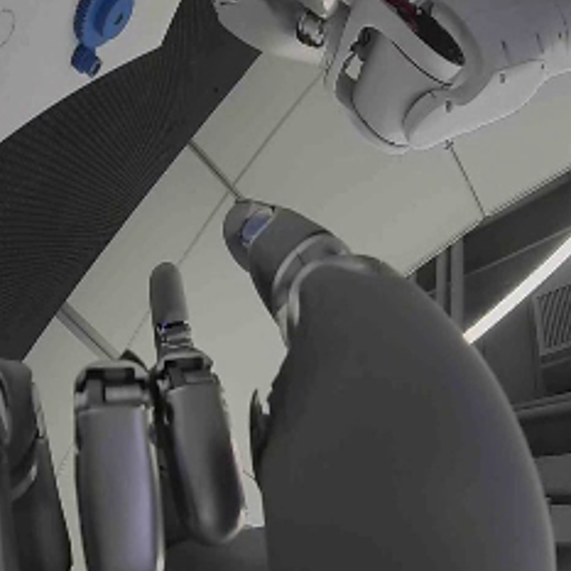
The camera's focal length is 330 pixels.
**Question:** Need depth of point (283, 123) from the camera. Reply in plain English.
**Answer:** 1.33 meters or so.

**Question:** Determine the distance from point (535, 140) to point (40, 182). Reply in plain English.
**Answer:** Somewhere around 1.75 meters.

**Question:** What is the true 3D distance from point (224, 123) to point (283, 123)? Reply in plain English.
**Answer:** That's roughly 0.24 meters.

